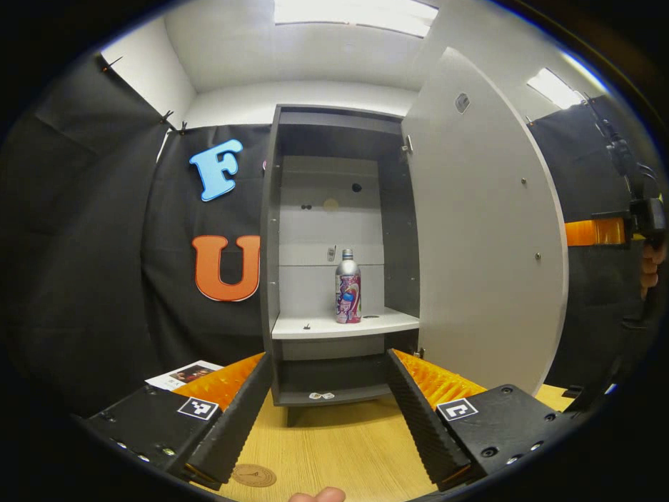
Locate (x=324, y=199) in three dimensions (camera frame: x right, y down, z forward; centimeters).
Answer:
(-3.4, -19.5, 74.6)

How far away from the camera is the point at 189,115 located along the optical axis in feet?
3.78

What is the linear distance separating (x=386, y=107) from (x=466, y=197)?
4.994 ft

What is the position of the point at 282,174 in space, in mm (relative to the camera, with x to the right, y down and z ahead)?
(-172, -286, 700)

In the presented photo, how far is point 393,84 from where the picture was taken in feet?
4.59

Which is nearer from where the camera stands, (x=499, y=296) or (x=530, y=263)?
(x=530, y=263)

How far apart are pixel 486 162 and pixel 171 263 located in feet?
3.32

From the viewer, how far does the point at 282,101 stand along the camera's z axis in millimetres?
1300

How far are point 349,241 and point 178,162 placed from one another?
2.945ft

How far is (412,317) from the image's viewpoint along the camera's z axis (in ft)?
1.72

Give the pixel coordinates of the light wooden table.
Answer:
[338, 438]

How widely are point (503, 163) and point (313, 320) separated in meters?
0.56

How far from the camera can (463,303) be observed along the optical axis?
1.151ft

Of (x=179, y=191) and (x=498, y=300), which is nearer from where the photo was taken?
(x=498, y=300)

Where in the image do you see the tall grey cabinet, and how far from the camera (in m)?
(270,231), 0.468 m

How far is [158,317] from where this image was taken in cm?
68.2

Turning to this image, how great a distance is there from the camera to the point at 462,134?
327 mm

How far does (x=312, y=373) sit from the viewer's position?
52.8 cm

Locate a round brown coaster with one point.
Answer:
(253, 475)

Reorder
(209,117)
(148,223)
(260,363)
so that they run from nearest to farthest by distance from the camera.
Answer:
(260,363)
(148,223)
(209,117)
